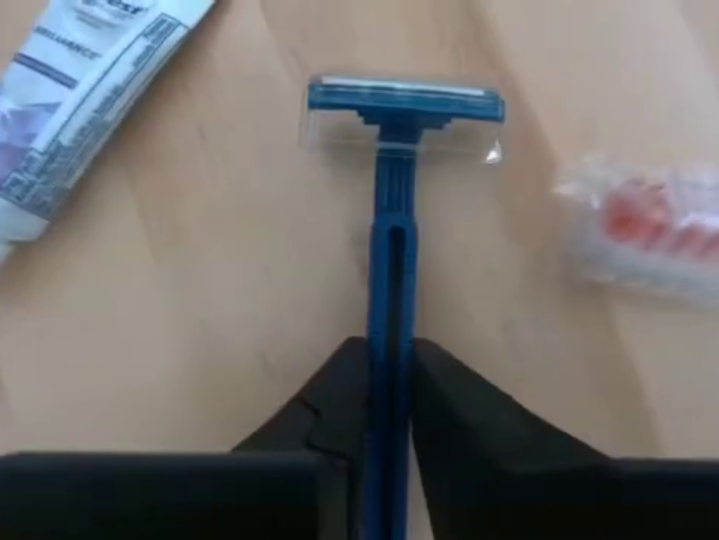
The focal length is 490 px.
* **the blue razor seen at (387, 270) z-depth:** 3.8 inches
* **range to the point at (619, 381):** 4.0 inches
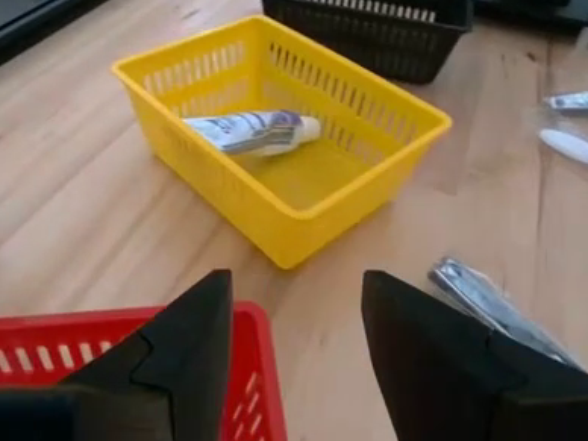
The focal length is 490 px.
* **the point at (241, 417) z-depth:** 6.7 inches
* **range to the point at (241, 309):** 6.4 inches
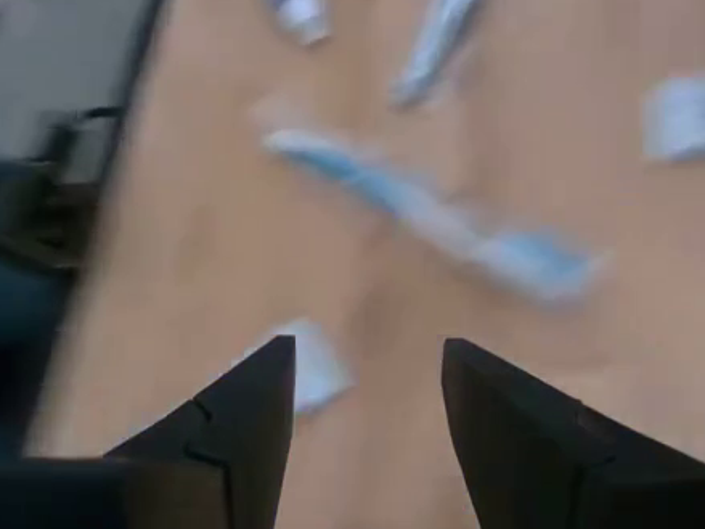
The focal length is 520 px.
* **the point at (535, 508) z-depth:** 2.8 inches
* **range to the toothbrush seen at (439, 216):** 8.8 inches
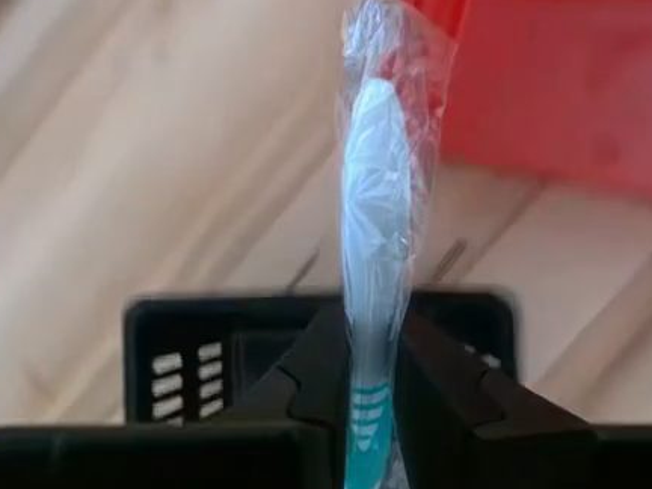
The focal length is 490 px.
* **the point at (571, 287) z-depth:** 6.8 inches
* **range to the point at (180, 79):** 8.1 inches
